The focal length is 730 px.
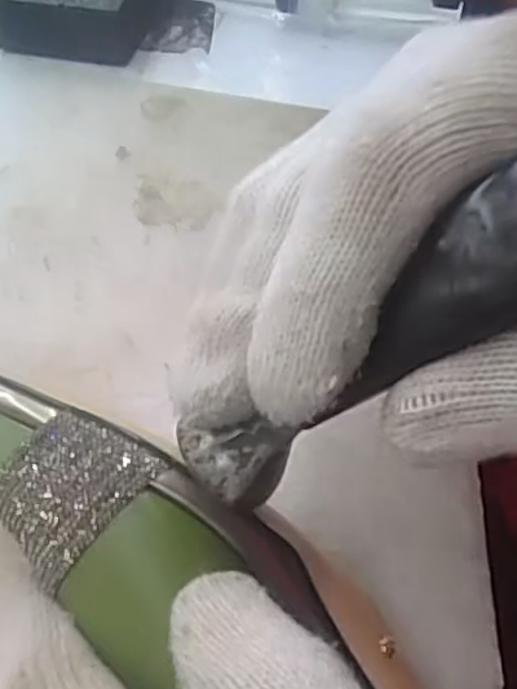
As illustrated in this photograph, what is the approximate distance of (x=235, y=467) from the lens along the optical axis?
17.1cm

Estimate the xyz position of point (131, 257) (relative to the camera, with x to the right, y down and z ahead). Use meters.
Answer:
(-0.056, -0.038, 0.313)

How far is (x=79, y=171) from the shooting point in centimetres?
34.0

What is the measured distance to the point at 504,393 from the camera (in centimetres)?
14.6

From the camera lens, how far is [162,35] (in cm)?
40.0

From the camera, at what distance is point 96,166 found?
0.342 meters

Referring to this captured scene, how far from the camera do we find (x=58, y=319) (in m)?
0.290

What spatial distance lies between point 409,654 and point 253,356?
0.135m

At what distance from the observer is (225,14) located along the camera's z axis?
1.357 ft

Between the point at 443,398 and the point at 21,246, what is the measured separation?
8.69 inches

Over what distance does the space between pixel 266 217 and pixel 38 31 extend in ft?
0.901

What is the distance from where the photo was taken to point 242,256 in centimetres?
17.2

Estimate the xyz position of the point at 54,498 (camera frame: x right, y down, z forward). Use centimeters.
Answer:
(-4.9, 3.6, 17.4)

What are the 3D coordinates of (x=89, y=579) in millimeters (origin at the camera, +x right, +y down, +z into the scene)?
(-42, 57, 179)

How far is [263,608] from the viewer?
0.512 feet

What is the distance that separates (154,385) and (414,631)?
119 mm
